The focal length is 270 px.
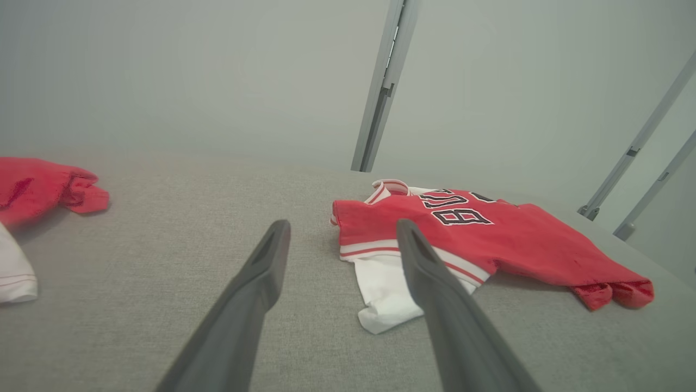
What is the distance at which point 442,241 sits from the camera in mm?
260

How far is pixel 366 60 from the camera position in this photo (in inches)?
25.48

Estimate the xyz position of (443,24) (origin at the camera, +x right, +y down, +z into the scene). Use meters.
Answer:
(0.228, -0.444, 0.639)

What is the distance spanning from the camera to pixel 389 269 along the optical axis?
0.840 ft

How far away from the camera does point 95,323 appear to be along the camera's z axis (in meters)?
0.165

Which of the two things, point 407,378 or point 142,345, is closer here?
point 142,345

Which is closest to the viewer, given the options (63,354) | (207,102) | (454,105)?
(63,354)

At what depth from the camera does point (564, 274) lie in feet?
0.914

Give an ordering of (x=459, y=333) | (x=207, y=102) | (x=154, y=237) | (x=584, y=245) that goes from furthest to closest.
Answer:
(x=207, y=102) > (x=584, y=245) > (x=154, y=237) > (x=459, y=333)

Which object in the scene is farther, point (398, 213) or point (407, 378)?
point (398, 213)

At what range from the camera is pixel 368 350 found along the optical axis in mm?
199

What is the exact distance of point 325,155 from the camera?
0.752 meters

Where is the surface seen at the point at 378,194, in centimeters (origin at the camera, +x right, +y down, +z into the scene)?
(3.8, -1.6, 34.7)

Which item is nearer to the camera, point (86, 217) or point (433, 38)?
point (86, 217)

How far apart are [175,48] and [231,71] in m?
0.117

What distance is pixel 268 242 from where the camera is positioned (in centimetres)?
9.1

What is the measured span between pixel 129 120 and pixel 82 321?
0.625 meters

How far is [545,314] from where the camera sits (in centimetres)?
26.7

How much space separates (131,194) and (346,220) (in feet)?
0.769

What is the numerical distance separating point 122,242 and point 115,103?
560 millimetres

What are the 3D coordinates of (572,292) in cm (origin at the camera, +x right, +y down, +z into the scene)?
(25.5, 9.8, 29.6)

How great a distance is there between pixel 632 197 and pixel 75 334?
1.461 metres

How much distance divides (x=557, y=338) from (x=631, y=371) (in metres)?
0.078
